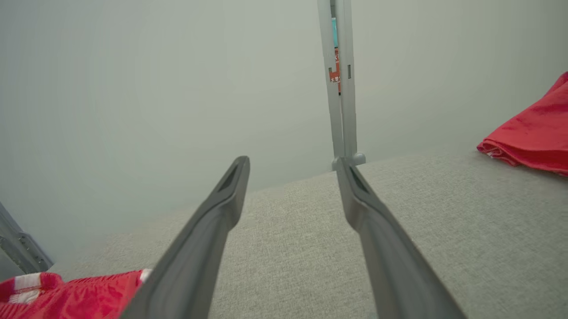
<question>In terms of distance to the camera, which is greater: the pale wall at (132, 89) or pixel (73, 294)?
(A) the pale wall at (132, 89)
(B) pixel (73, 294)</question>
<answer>A</answer>
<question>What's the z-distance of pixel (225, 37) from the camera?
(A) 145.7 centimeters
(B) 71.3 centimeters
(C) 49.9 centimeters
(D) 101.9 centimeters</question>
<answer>C</answer>
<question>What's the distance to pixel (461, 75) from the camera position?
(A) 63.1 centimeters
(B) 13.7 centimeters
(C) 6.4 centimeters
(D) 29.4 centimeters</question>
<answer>A</answer>
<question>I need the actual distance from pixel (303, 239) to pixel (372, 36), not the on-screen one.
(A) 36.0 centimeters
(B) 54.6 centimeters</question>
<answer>B</answer>
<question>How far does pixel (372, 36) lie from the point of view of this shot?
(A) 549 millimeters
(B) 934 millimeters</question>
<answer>A</answer>
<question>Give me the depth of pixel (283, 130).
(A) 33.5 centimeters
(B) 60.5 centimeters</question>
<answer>B</answer>
